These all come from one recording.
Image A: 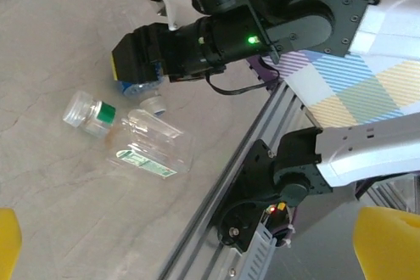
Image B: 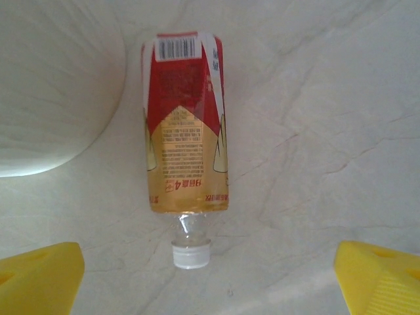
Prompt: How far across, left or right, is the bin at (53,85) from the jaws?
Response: 0.10m to the left

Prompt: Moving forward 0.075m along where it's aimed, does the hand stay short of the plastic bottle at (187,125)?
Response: yes

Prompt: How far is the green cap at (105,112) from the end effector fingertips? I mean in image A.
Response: 0.30m

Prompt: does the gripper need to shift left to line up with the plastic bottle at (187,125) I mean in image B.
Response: yes

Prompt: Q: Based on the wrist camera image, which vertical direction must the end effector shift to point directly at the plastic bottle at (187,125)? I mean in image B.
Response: up

